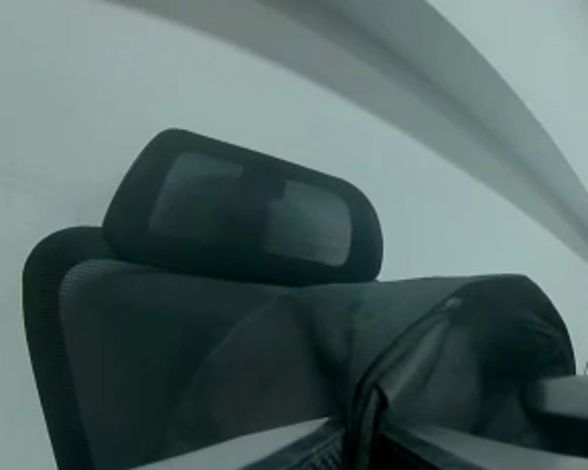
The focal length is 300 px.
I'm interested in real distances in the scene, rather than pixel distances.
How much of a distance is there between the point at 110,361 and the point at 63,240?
15.3 cm

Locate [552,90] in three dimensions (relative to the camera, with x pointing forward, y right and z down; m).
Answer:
(0.608, 0.655, -0.411)

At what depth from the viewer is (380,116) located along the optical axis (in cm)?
58.4

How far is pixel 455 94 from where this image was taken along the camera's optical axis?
0.642 metres

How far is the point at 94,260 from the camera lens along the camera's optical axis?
34.3 cm

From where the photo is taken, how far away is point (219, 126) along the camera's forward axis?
18.07 inches

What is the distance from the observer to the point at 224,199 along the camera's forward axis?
0.406m

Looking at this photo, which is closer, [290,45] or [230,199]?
[230,199]

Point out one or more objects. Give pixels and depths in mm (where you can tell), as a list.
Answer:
- headrest (242, 211): 419 mm
- bag (483, 337)

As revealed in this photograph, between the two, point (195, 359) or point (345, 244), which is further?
point (345, 244)

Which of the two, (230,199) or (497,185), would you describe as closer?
(230,199)

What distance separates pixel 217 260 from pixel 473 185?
0.685 metres

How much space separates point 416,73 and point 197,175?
528 millimetres

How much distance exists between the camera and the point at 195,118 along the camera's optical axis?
0.443m

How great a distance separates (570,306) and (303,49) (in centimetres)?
177.1

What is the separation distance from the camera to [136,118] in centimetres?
40.9

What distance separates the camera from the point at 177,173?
14.19 inches

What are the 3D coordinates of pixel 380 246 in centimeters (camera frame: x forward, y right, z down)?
(43.2, 12.4, 1.5)
